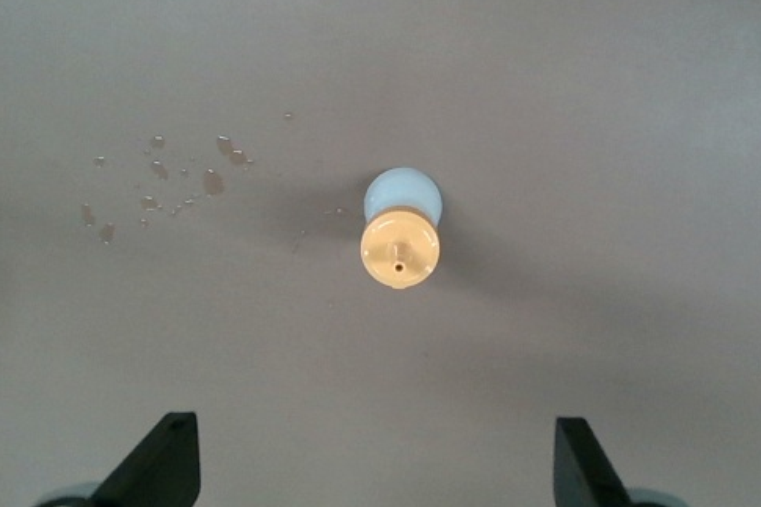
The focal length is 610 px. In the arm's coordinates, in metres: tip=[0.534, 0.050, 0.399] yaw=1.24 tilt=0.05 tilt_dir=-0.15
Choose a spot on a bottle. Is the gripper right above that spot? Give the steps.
Bottle: pixel (399, 231)
Where the gripper would land: (398, 239)
Offset right in the picture ≈ 0.001 m
Offset up in the picture ≈ 0.006 m
Picture right, in the arm's axes = (cos(yaw), sin(yaw)) = (cos(1.24), sin(1.24)) = (0.325, 0.946)
Picture up, in the arm's axes = (-sin(yaw), cos(yaw)) = (-0.946, 0.325)
Move = offset right × picture right + offset up × picture up = 0.001 × (0.325, 0.946) + 0.006 × (-0.946, 0.325) = (-0.005, 0.003) m
Goal = tip + move = (0.534, 0.050) + (-0.005, 0.003) = (0.529, 0.053) m
Distance to move = √((-0.005)² + 0.003²) = 0.006 m
Lined up (within 0.02 m)? 0.006 < 0.02, so yes
